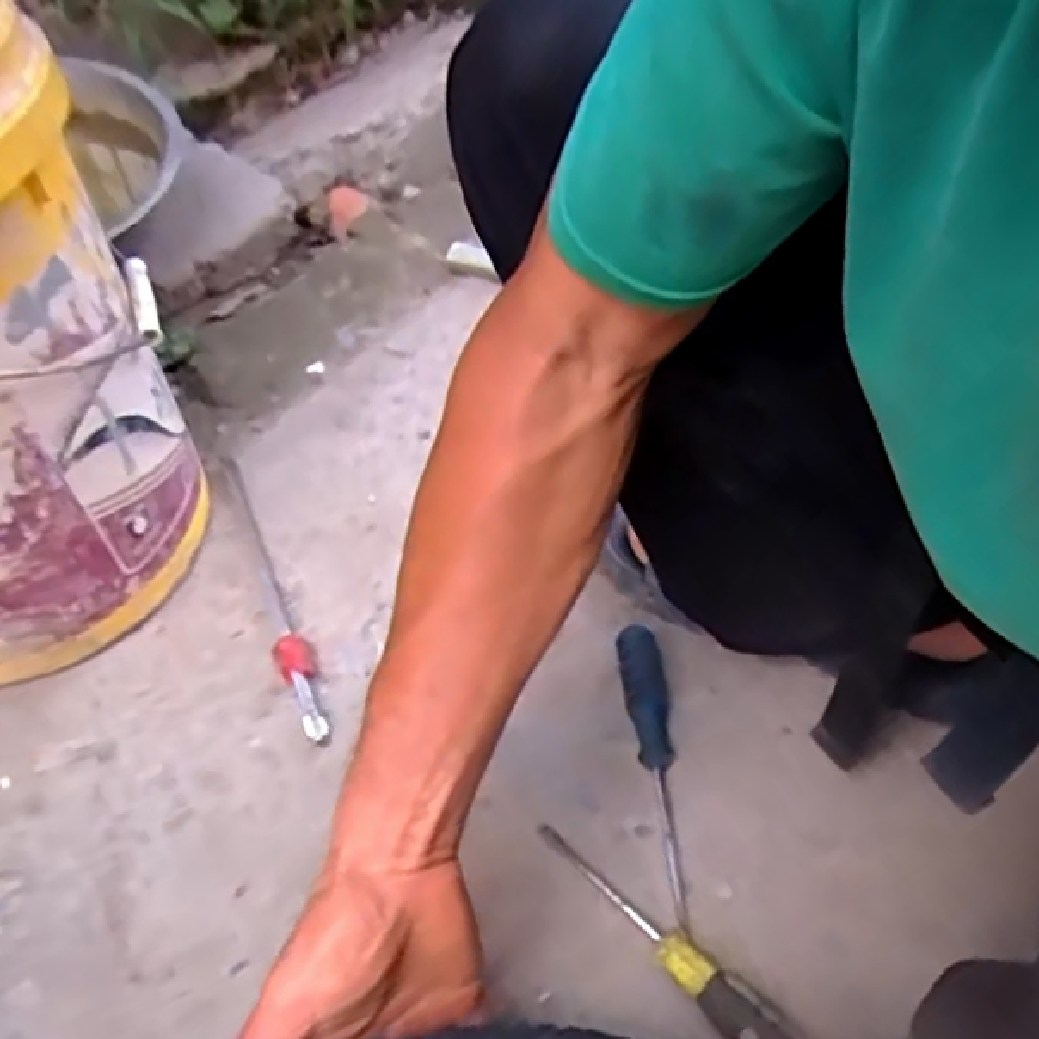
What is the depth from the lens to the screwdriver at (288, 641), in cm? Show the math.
Opposite edges: (227, 455), (325, 744)
Actual size across the view ≈ 22.1 cm
Size in the image = √((325 − 227)² + (744 − 455)²) = 305 px
Focal length ≈ 970 px
Depth = focal length × actual size ÷ size in the image = 970 × 22.1 ÷ 305 = 70.3 cm
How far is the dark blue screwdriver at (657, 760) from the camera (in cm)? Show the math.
Opposite edges: (631, 624), (690, 935)
Actual size across the view ≈ 19.8 cm
Size in the image = √((690 − 631)² + (935 − 624)²) = 317 px
Depth = focal length × actual size ÷ size in the image = 970 × 19.8 ÷ 317 = 60.6 cm
